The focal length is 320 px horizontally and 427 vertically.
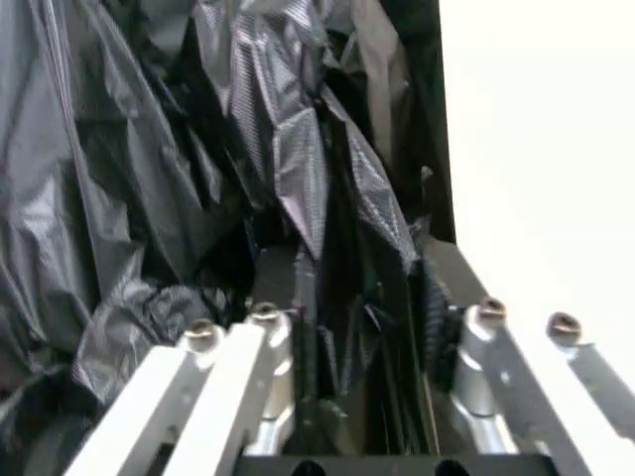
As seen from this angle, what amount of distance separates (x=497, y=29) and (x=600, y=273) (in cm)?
15.6

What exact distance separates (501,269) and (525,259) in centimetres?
1.8

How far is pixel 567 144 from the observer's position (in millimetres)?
223

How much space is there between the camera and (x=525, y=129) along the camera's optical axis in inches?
8.80

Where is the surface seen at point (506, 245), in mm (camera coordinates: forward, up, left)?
(238, -4, -145)

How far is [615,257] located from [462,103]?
143 mm

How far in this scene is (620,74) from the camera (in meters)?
0.212

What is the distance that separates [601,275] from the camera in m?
0.235

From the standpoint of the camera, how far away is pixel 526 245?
9.32 inches

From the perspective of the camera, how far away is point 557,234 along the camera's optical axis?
0.233m

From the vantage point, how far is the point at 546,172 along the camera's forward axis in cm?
22.7

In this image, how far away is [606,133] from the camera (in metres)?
0.219

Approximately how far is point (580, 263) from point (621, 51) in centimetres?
11.0

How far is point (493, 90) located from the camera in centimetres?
22.1

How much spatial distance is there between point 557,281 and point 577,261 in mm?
18

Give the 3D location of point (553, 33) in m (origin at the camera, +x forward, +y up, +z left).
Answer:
(0.212, 0.103, -0.161)

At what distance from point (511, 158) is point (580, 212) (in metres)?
0.060

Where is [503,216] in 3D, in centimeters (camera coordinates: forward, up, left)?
(23.5, 1.2, -14.1)
